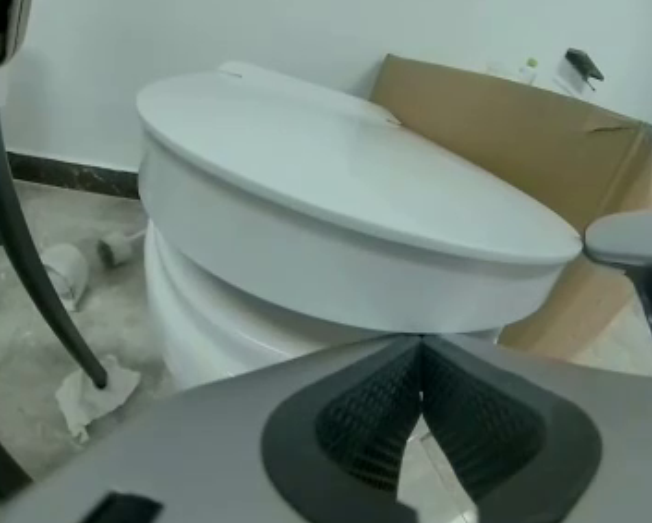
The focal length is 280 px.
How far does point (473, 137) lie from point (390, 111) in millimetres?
320

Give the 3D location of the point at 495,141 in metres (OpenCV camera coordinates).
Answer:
(0.246, -0.173, 0.332)

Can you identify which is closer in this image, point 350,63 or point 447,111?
point 447,111

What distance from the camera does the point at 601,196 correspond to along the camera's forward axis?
0.20 metres

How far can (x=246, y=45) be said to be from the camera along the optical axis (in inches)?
25.47

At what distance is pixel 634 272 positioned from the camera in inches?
3.89

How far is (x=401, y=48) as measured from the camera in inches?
27.33

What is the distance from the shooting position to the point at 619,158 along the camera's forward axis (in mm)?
172

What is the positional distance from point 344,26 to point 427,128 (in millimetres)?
466

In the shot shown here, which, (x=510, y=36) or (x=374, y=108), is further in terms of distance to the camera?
(x=510, y=36)

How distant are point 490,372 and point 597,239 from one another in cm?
11.0

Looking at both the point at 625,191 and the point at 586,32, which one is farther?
the point at 586,32

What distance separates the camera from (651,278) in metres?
0.09

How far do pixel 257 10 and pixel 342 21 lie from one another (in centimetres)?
24.3

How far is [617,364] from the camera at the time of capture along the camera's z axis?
743 mm

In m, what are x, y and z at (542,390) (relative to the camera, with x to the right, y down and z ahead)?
(0.052, 0.037, 0.058)

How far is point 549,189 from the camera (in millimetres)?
259
